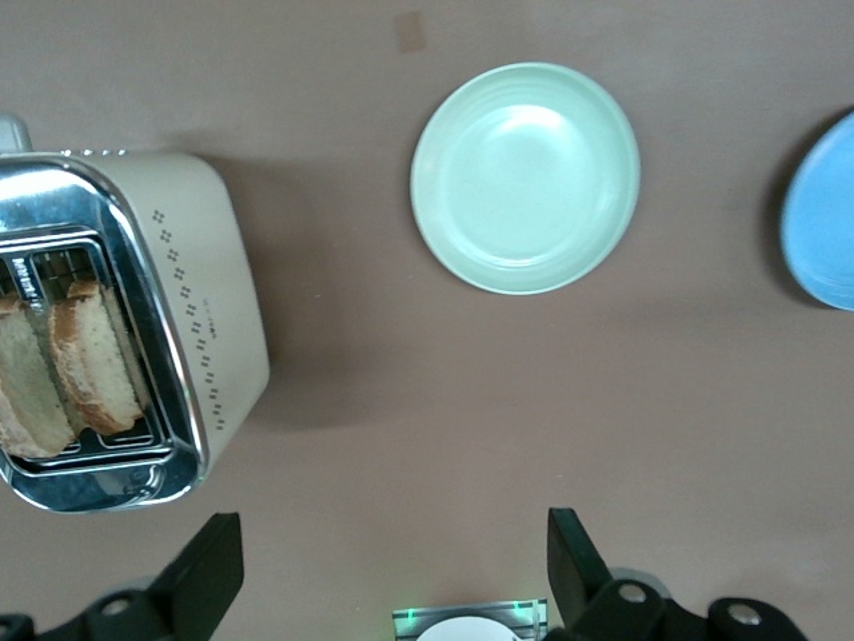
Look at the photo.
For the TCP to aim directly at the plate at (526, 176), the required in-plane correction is 0.096m right and 0.170m up.
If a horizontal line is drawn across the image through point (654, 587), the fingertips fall above it.
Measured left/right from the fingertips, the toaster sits 0.171m left.
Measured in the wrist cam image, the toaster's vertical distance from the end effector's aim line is 0.112m up.
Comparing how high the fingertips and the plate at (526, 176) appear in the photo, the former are lower.
